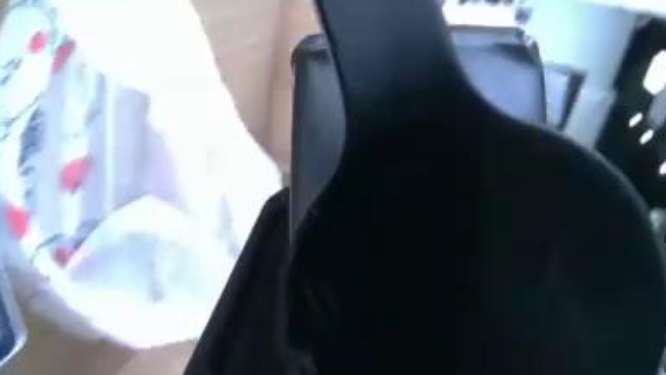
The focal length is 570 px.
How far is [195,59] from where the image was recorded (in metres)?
0.46

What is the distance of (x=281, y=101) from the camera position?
33.27 inches

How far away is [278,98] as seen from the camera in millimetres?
831

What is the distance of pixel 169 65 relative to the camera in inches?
17.51

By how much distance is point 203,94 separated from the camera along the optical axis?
478mm

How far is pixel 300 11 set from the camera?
31.35 inches
